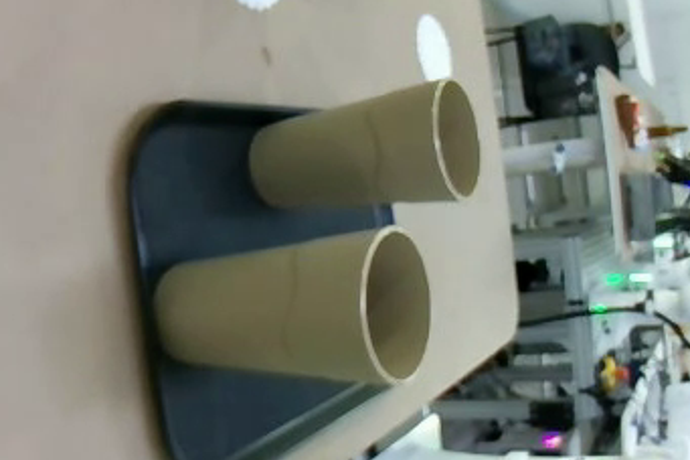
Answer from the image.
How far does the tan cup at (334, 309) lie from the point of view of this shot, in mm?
Somewhere near 365mm.
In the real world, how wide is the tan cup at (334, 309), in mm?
70mm or so.
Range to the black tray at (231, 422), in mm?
It's about 505mm away.
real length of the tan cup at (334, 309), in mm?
That's around 167mm.
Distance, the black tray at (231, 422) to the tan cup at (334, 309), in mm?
My estimate is 187mm.
